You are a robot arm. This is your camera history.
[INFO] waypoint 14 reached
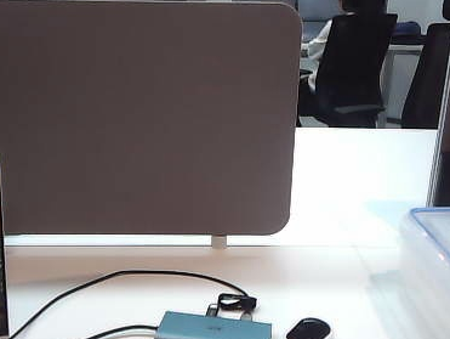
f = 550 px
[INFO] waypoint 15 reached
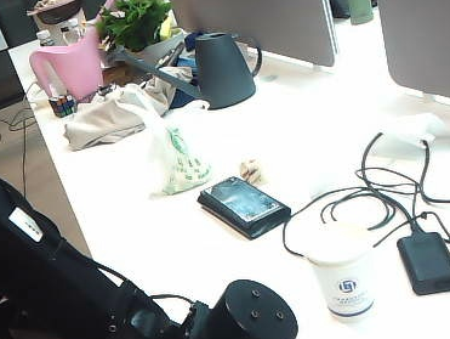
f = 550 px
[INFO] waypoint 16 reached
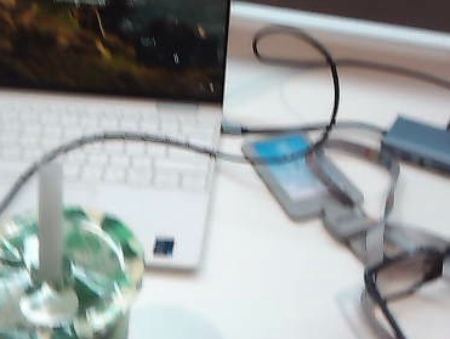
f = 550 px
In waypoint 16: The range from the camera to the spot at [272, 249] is 40.7 cm.
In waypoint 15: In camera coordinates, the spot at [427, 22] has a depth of 97.6 cm.
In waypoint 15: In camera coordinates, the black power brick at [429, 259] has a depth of 64.9 cm.
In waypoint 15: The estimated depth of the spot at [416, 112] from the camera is 105.0 cm.
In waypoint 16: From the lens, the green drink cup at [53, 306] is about 24.8 cm away.
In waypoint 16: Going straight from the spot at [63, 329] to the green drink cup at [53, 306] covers 1.5 cm.
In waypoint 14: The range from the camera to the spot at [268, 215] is 77.8 cm.
